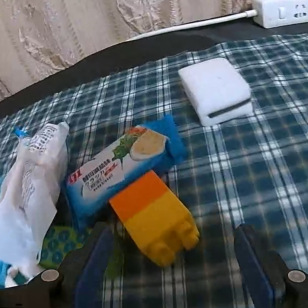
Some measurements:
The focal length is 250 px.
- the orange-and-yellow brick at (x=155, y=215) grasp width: 1.3 inches
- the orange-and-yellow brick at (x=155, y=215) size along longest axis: 1.9 inches
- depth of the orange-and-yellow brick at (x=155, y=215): 5.0 inches
